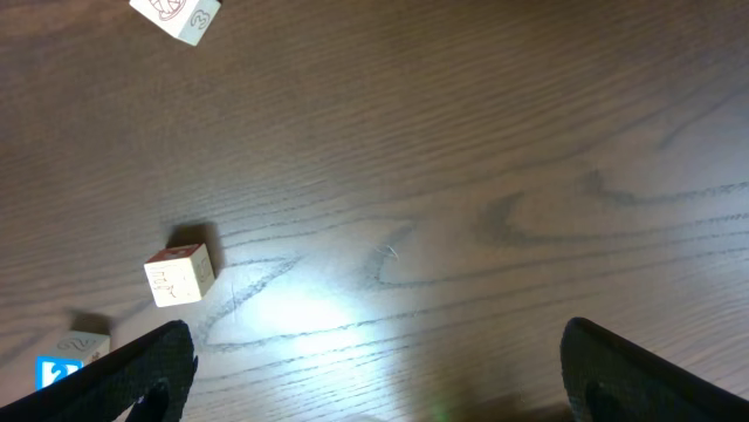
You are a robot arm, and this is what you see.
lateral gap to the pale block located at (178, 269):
4.8 in left
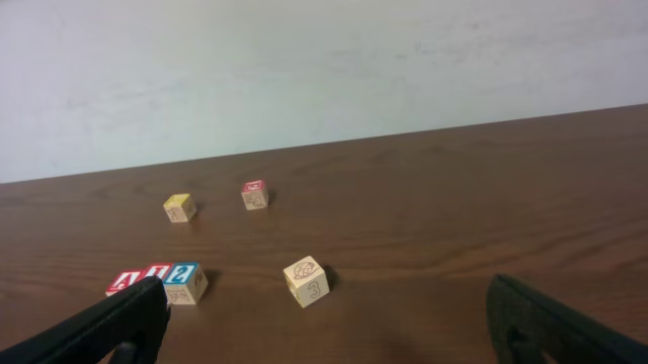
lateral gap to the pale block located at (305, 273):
0.6 in left
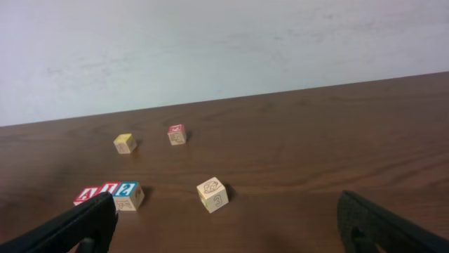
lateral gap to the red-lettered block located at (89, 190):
8.1 in left
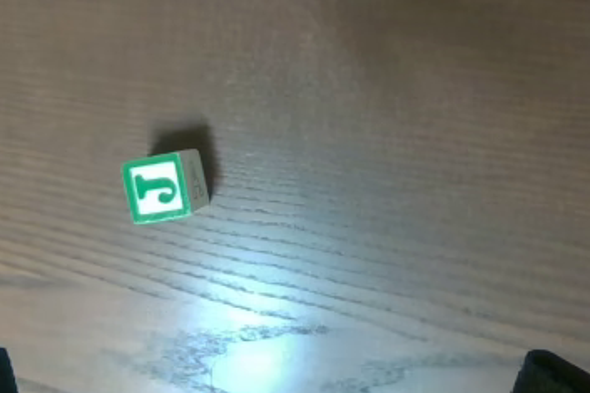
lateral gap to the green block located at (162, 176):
1.7 in left
